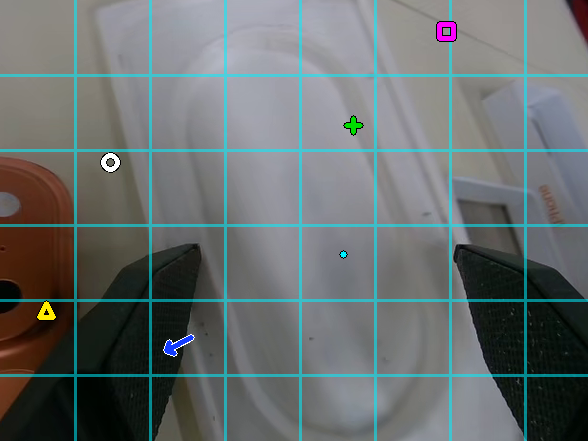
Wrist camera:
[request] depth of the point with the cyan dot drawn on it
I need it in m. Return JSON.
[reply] {"value_m": 0.125}
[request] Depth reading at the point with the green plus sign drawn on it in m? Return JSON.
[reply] {"value_m": 0.144}
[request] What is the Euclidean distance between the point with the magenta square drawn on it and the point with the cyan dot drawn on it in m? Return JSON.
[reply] {"value_m": 0.245}
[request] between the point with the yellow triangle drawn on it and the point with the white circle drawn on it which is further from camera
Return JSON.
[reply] {"value": "point with the white circle drawn on it"}
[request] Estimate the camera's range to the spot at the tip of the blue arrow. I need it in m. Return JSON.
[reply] {"value_m": 0.076}
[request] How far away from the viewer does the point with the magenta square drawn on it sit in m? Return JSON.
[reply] {"value_m": 0.285}
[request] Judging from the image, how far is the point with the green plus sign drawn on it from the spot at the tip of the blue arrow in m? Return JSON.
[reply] {"value_m": 0.105}
